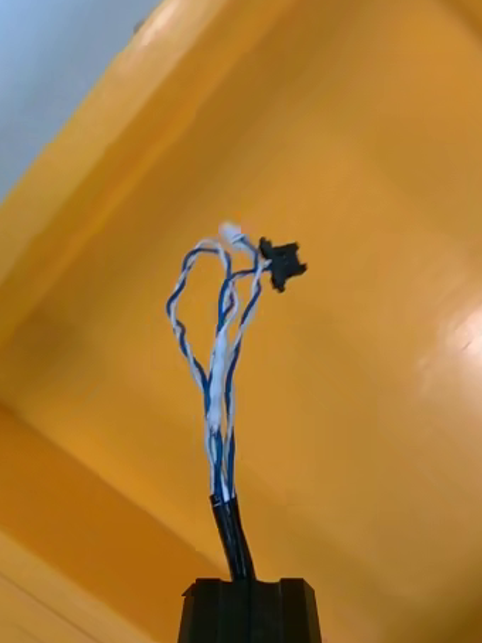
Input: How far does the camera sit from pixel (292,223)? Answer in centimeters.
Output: 25.1 cm.
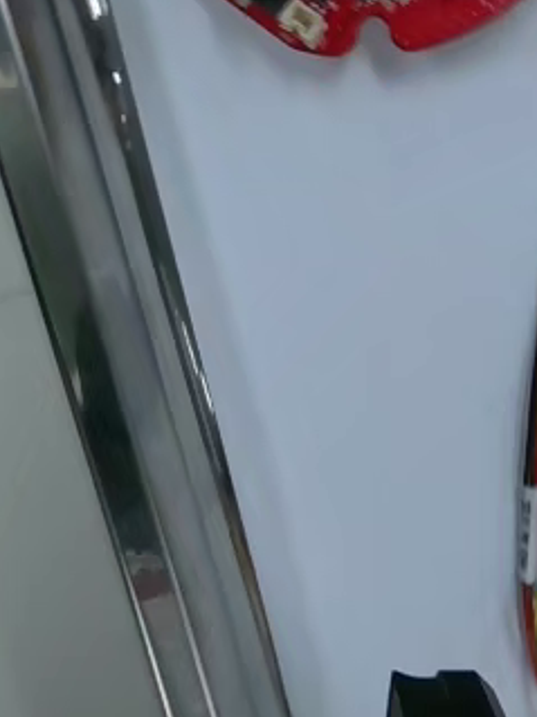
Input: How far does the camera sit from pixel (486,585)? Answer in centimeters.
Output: 22.6 cm.
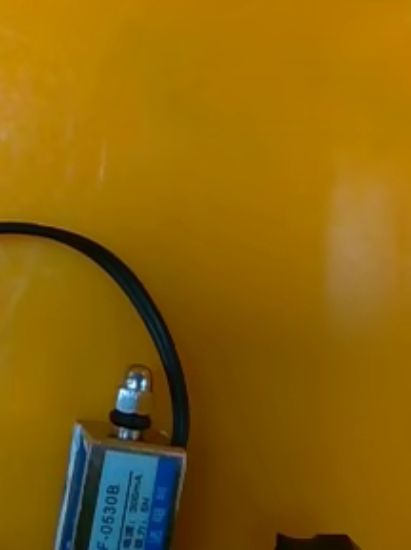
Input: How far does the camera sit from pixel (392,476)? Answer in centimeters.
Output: 12.9 cm.
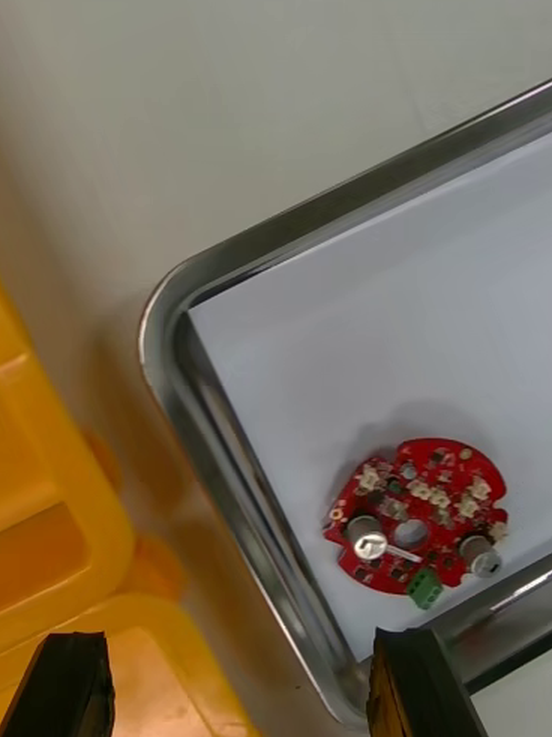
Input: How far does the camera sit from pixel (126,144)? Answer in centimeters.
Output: 24.7 cm.
